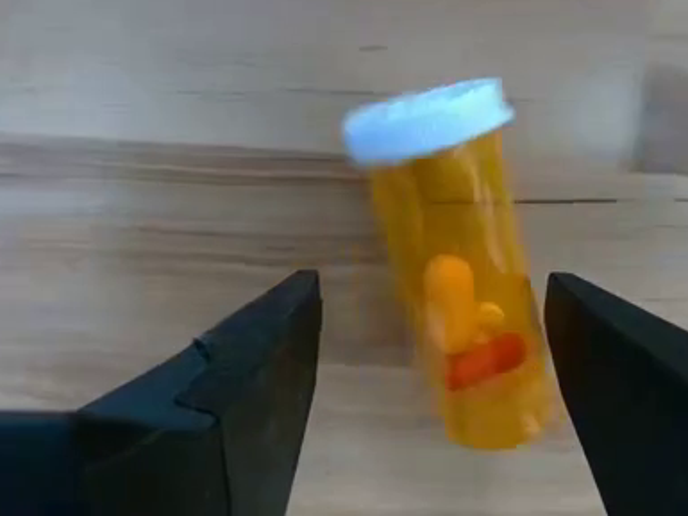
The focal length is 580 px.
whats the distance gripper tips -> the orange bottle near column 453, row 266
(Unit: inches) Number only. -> 0.4
